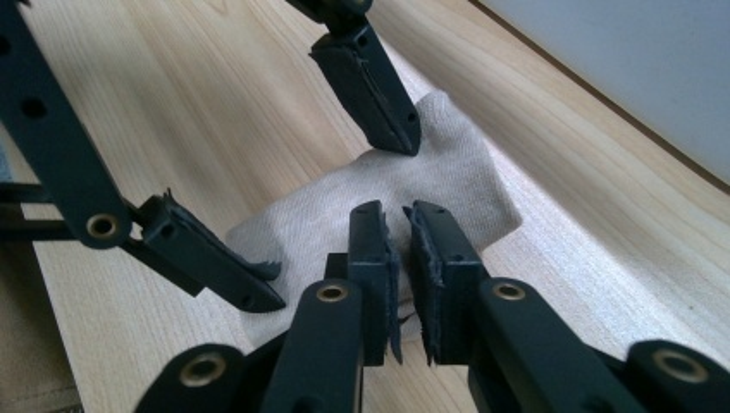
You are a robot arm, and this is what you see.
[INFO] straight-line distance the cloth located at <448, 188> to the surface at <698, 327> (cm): 9
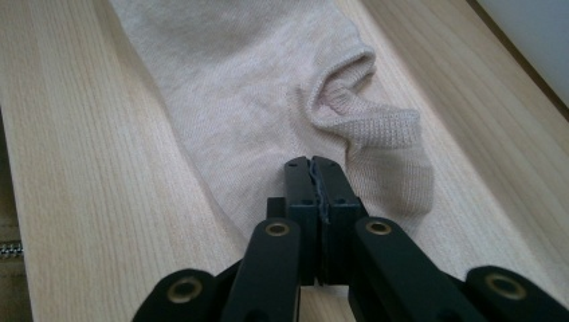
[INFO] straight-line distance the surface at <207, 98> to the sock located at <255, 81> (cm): 2
